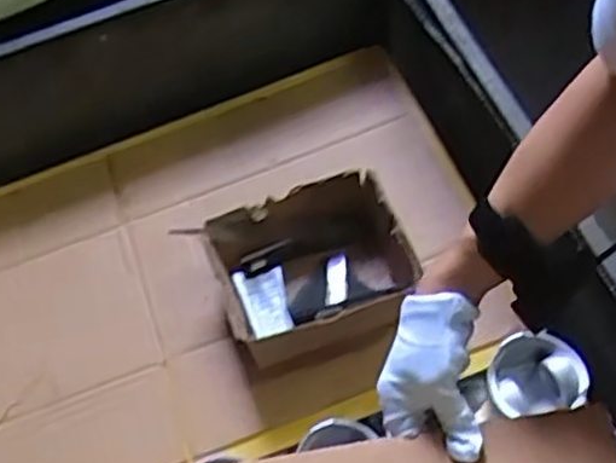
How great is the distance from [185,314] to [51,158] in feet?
1.075

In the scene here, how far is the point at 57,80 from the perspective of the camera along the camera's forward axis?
1.021m

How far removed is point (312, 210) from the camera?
0.917 meters

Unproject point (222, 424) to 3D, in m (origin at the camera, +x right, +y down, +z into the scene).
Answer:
(-0.091, 0.206, 0.845)

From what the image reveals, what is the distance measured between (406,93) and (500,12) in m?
0.927

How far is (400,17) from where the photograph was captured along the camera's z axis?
1102 mm

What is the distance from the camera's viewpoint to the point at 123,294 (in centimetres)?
97.0

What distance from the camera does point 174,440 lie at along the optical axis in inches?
33.16

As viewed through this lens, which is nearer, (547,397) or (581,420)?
(581,420)

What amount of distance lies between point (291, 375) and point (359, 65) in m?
0.454

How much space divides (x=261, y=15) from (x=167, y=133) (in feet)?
0.668

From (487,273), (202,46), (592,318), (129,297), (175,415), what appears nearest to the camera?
(487,273)

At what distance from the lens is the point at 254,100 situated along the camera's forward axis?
1.115m

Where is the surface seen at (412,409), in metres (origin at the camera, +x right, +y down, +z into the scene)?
(0.080, 0.135, 0.606)

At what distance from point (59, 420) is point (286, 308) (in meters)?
0.280

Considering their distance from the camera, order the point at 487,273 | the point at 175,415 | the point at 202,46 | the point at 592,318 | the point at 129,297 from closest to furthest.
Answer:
the point at 487,273 → the point at 592,318 → the point at 175,415 → the point at 129,297 → the point at 202,46

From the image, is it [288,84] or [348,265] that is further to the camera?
[288,84]

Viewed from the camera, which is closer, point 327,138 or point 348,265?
point 348,265

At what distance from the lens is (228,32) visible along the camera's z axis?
107.0 centimetres

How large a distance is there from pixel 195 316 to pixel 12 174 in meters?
0.355

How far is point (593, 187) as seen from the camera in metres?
0.559

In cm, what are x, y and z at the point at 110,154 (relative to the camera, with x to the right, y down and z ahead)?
(-26.8, -10.5, 108.5)

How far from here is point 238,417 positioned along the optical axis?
0.847 metres
